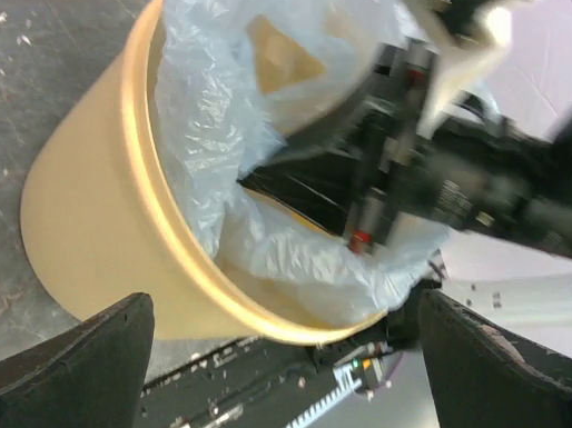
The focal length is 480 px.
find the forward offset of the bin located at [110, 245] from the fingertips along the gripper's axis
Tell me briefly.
Still 94 millimeters.
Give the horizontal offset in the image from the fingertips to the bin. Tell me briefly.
100 millimeters left, approximately.
